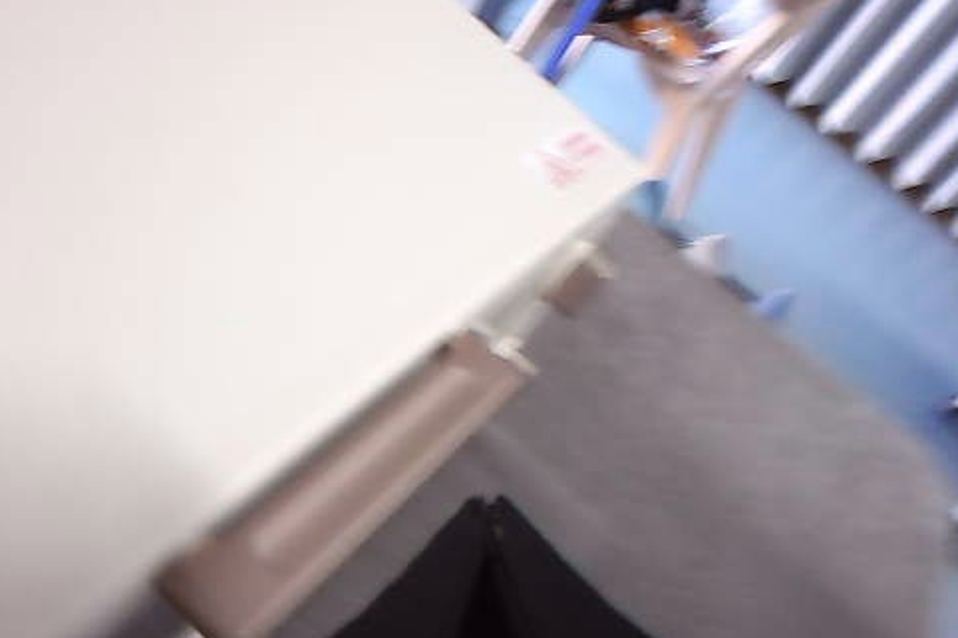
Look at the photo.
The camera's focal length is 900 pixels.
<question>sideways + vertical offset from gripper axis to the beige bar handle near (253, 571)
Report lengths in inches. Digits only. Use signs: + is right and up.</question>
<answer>(-2.3, -2.4)</answer>
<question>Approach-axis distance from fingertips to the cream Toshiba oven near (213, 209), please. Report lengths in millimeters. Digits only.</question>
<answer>169</answer>
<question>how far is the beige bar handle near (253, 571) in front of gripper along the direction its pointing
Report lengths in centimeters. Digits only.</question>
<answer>8.7</answer>
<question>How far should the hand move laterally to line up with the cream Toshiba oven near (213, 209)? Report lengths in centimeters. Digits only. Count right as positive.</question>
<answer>-8.5</answer>
